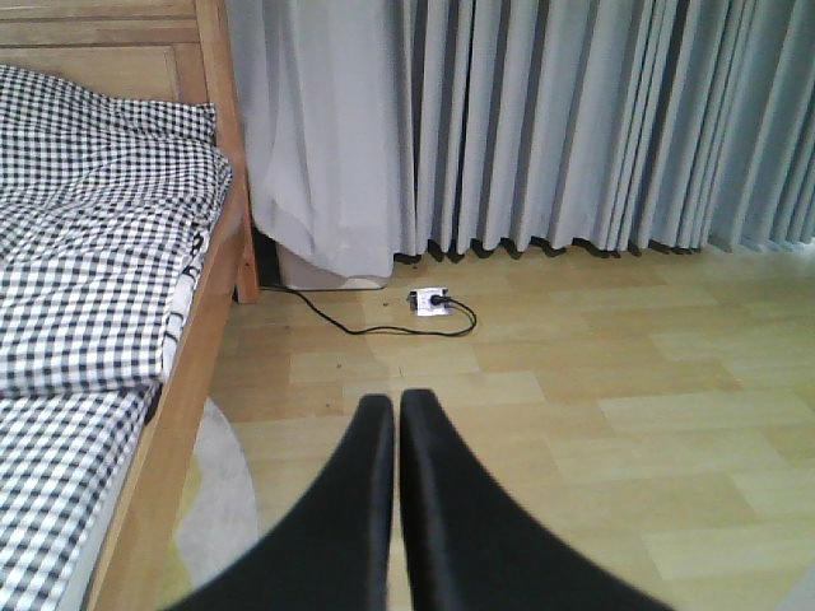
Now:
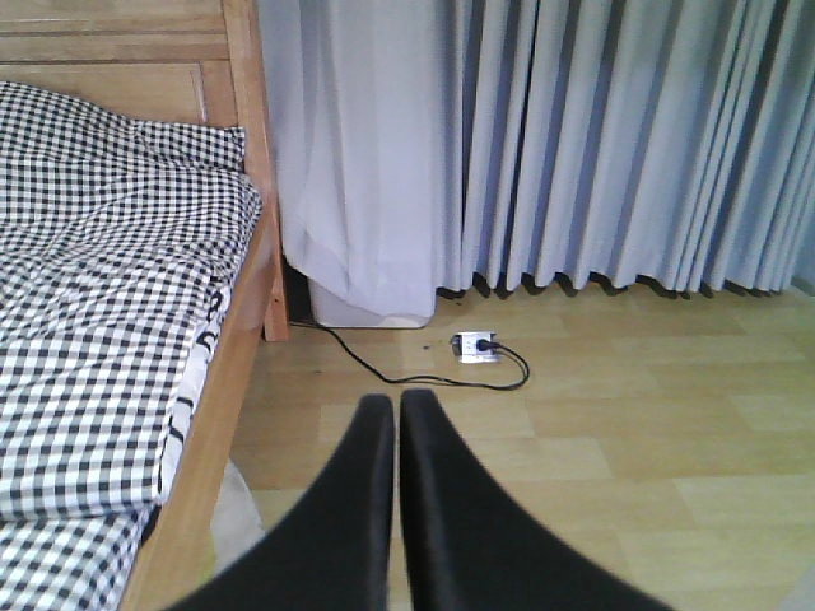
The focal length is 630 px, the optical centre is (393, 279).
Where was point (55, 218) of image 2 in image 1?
[48, 182]
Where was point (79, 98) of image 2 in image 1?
[63, 78]
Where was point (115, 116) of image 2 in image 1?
[96, 94]
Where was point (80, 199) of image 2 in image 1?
[70, 165]
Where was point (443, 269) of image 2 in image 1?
[400, 235]
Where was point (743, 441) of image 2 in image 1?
[658, 369]
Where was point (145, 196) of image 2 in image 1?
[128, 162]
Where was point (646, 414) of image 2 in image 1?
[577, 351]
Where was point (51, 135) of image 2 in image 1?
[40, 110]
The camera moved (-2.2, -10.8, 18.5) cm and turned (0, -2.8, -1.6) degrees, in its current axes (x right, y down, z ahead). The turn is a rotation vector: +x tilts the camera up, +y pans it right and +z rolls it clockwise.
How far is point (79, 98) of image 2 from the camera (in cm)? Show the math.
Match in image 1: (63, 78)
Lens distortion: small
Corrected for the turn = (63, 78) rotated by (0, 2.8, 1.6) degrees = (107, 74)
Parallax in x = 107 - 79 = 28 px
Pixels from centre = 107 - 393 = -286 px
Depth = (focal length × move right - pixels from centre × move ahead) / parallax = (630 × (-2.2) - (-286) × 18.5) / 28 = (-1386 - (-5291)) / 28 = 3905 / 28 = 139.5 cm
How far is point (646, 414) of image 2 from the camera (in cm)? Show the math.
Match in image 1: (577, 351)
Lens distortion: small
Corrected for the turn = (577, 351) rotated by (0, 2.8, 1.6) degrees = (609, 358)
Parallax in y = 358 - 414 = -56 px
Pixels from centre = 358 - 279 = 79 px
Depth = (focal length × move down - pixels from centre × move ahead) / parallax = (630 × (-10.8) - 79 × 18.5) / (-56) = (-6804 - 1461.5) / (-56) = -8265.5 / (-56) = 147.6 cm
